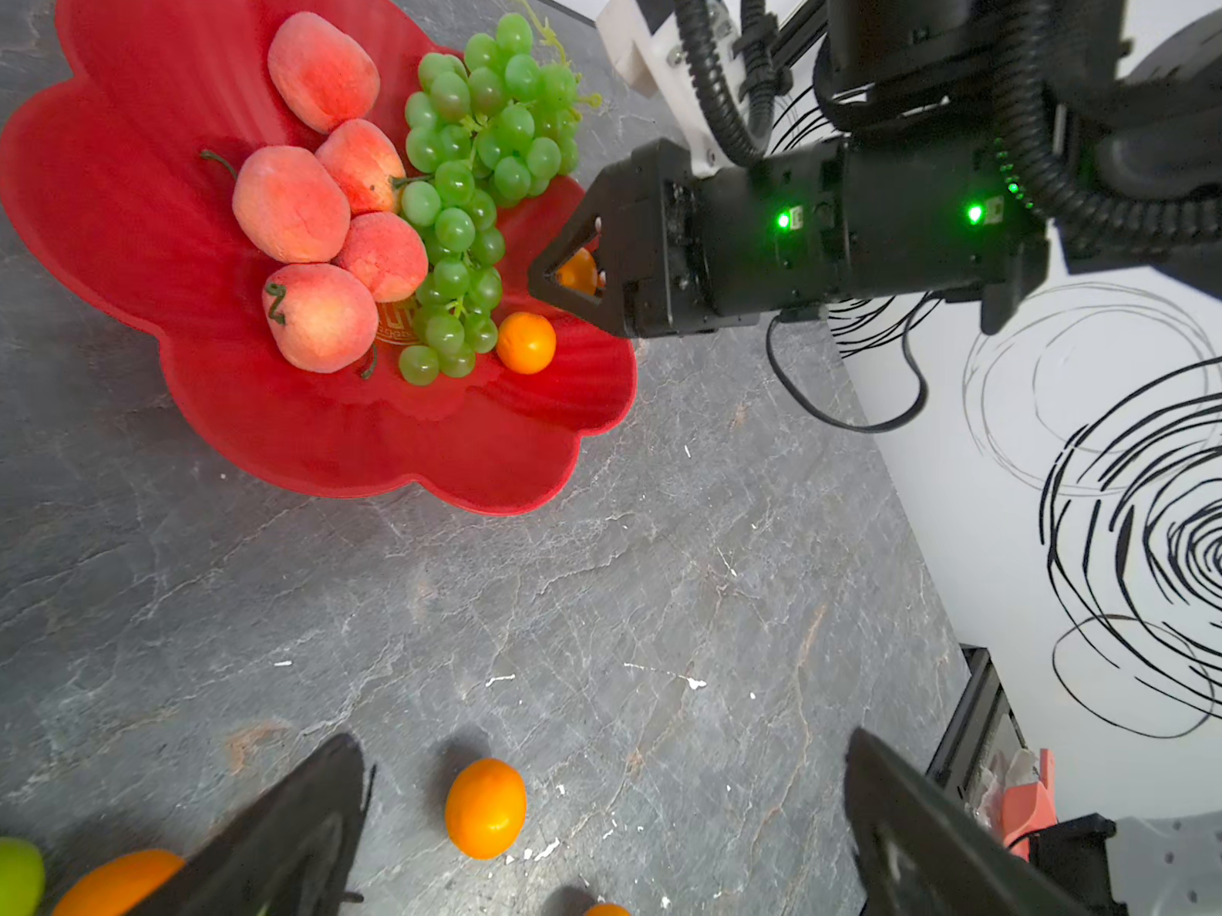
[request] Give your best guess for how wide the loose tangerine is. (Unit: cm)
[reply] 3.2
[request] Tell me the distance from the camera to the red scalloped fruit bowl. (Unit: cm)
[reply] 22.3
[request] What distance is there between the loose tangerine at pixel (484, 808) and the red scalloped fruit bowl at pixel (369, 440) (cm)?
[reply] 14.7
